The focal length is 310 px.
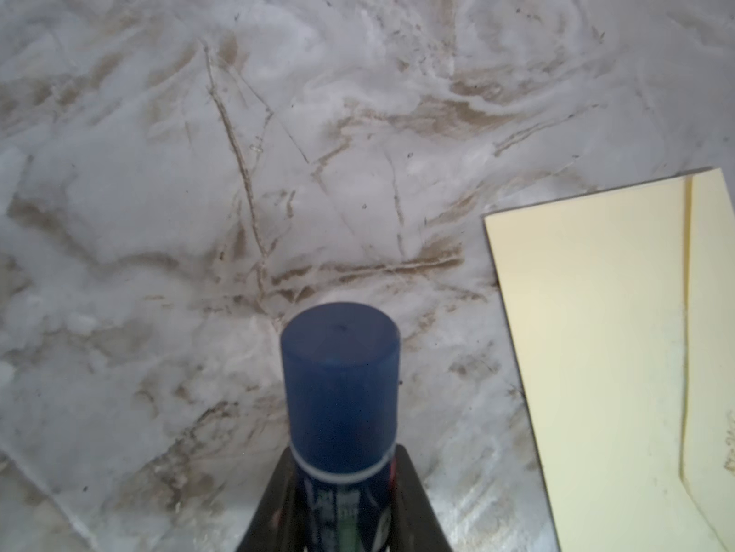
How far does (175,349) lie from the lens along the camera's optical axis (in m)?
0.12

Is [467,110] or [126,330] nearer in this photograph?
[126,330]

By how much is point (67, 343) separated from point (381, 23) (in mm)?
181

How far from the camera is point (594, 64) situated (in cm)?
15.2

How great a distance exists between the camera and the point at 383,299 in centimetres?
12.6

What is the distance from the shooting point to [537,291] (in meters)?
0.13

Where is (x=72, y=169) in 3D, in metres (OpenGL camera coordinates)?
(-0.121, 0.041, -0.121)

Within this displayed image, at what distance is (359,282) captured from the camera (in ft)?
0.41

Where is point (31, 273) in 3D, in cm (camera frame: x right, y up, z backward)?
(-13.2, 0.1, -11.3)

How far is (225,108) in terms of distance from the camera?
0.430ft

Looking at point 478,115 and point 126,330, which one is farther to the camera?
point 478,115

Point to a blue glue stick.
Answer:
[342,382]

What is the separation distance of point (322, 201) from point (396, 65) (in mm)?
68

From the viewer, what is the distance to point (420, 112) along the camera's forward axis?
5.52 inches

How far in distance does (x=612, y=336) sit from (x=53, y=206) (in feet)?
0.77

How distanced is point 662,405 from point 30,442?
0.813ft

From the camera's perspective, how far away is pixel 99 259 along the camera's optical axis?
0.12 metres
